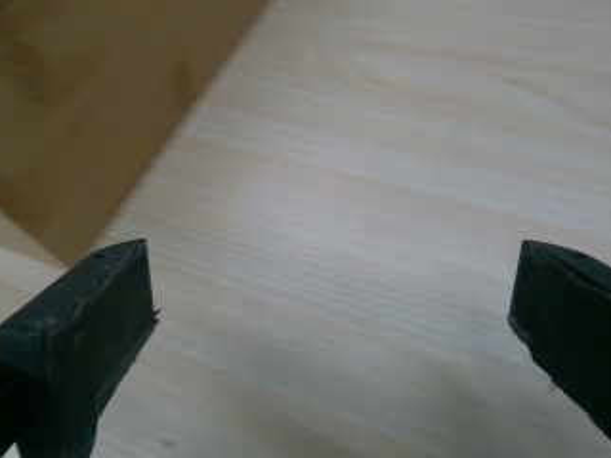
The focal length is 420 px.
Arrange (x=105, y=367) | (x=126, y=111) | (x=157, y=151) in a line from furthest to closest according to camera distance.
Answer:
(x=157, y=151) → (x=126, y=111) → (x=105, y=367)

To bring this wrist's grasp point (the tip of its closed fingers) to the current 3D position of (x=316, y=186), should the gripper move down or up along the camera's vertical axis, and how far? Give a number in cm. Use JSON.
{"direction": "up", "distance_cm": 2.5}

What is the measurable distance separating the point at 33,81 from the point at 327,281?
0.339ft

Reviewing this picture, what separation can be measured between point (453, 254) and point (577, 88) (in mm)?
101

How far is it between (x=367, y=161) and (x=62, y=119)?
10.5 centimetres

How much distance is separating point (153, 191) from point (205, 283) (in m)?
0.047

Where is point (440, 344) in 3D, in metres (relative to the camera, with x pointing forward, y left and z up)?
(0.122, -0.039, -0.034)

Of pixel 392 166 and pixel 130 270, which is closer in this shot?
pixel 130 270

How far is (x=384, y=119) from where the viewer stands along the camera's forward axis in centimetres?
17.3

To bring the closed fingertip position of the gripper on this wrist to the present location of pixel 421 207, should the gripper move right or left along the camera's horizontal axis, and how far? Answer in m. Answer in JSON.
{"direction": "right", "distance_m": 0.035}

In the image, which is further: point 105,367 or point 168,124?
point 168,124

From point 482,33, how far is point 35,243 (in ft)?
0.686

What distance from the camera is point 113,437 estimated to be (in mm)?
113

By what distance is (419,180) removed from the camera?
0.155 meters

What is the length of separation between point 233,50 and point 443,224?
134 millimetres

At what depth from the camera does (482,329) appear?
12.4cm

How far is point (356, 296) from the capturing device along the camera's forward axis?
0.132 metres

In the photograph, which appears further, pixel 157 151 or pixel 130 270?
pixel 157 151

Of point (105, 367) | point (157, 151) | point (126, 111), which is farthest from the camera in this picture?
point (157, 151)

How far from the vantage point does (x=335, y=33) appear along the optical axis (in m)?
0.207

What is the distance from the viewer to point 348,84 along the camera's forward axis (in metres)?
0.185

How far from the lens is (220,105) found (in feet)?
0.599

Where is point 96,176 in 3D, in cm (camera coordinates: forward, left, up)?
(14.1, 7.2, 1.8)

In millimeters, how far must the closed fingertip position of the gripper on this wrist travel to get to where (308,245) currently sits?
31

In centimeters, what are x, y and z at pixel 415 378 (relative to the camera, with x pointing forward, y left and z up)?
(11.8, -3.1, -4.2)

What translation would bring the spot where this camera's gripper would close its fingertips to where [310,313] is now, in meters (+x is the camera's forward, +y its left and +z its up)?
(0.017, 0.005, -0.018)

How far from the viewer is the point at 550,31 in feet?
0.648
